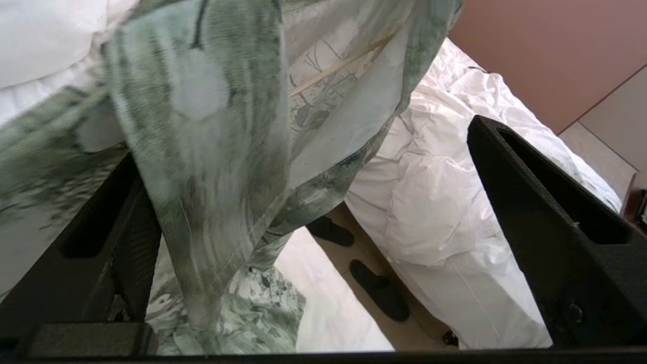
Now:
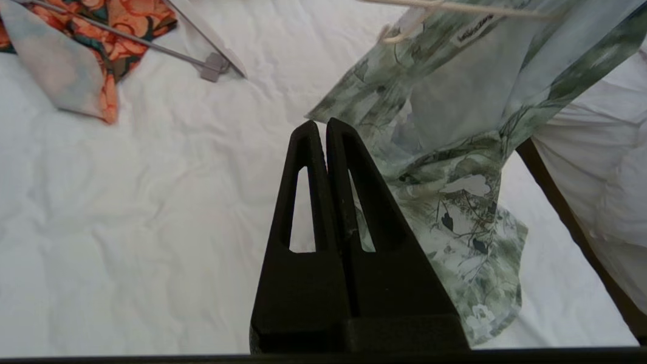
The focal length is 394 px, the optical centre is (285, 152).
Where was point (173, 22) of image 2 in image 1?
out of view
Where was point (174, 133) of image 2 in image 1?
out of view
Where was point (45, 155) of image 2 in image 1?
out of view
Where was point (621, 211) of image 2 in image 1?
[401, 237]
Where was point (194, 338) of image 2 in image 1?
out of view
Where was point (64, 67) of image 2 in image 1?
out of view
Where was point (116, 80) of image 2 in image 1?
out of view
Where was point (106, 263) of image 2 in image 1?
out of view
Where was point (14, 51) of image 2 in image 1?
out of view
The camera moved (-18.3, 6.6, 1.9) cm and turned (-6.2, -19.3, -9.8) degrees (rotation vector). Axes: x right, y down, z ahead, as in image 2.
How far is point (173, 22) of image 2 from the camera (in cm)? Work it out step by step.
Match in image 1: out of view, so can't triangulate
Depth by eye ≈ 70.9 cm
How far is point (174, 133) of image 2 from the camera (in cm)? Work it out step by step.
Match in image 1: out of view, so can't triangulate
Depth by eye ≈ 59.3 cm
